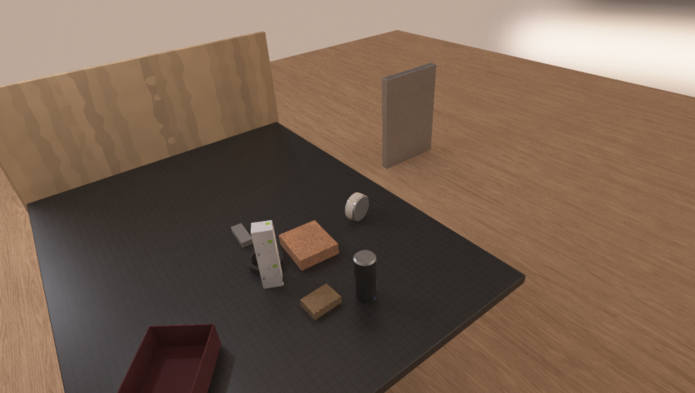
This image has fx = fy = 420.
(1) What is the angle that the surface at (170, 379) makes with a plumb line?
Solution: 90 degrees.
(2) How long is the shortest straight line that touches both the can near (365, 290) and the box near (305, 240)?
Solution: 14.9 cm.
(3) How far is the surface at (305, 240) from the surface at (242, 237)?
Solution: 19.8 cm.
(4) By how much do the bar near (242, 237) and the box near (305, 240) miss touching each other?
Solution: 8.2 cm.
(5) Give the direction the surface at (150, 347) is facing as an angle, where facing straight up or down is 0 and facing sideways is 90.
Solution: 90 degrees.
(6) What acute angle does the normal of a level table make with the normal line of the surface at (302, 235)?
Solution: 0 degrees.
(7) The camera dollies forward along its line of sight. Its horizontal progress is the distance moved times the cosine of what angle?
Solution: 34 degrees.
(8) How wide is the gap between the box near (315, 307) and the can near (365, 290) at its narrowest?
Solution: 3.6 cm.
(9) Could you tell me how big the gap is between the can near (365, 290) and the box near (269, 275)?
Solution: 19.2 cm.
